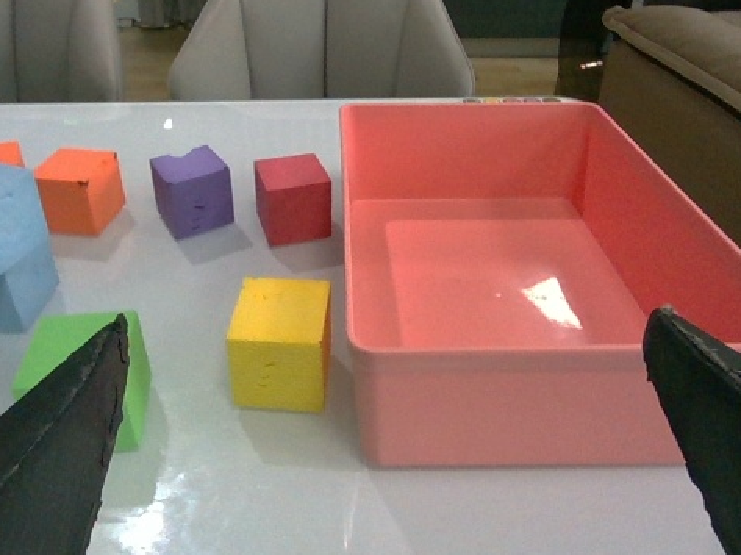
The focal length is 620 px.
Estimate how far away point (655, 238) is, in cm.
46.9
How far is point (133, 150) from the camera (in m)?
0.747
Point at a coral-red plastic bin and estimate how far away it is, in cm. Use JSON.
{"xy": [516, 236], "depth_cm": 57.7}
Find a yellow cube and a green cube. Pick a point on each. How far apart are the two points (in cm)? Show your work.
Yellow cube: pixel (280, 327), depth ≈ 38.8 cm
Green cube: pixel (57, 335), depth ≈ 38.1 cm
Gap in the image plane ≈ 13.7 cm
Depth gap = 38.8 − 38.1 = 0.7 cm
Straight-line distance = √(gap in the image plane² + depth gap²) = √(13.7² + 0.7²) = 13.7 cm
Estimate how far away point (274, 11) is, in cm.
104.3
